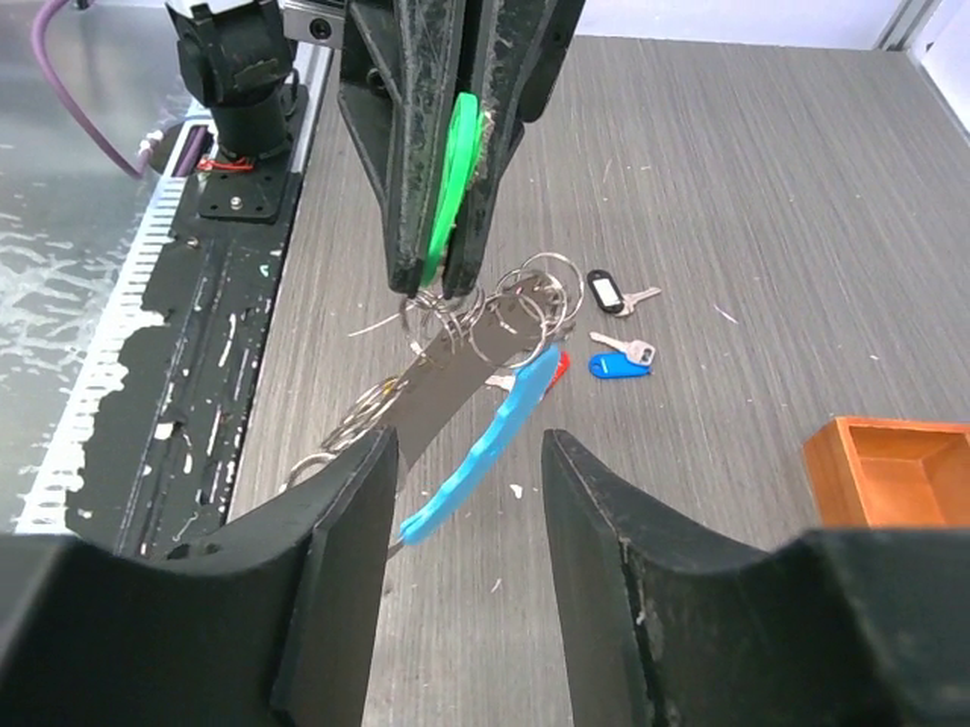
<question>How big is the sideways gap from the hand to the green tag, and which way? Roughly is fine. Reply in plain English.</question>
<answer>It's 3 mm left.</answer>
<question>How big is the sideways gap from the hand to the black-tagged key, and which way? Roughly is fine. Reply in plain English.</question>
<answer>It's 112 mm right.</answer>
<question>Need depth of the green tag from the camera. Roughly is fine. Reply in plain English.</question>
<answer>It's about 112 mm away.</answer>
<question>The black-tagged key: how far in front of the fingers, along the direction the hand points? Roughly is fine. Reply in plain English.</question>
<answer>Something like 294 mm.</answer>
